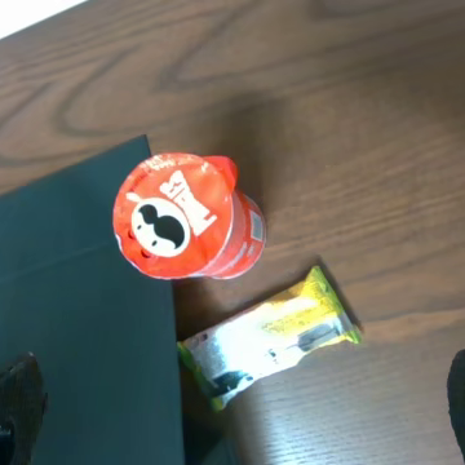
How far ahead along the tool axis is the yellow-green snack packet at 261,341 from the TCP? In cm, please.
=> 15.6 cm
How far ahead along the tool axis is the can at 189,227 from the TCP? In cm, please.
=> 13.6 cm
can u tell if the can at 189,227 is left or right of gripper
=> left
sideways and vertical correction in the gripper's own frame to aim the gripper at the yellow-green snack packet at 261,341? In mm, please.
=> right 14 mm / down 115 mm
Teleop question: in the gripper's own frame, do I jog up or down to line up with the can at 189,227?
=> down
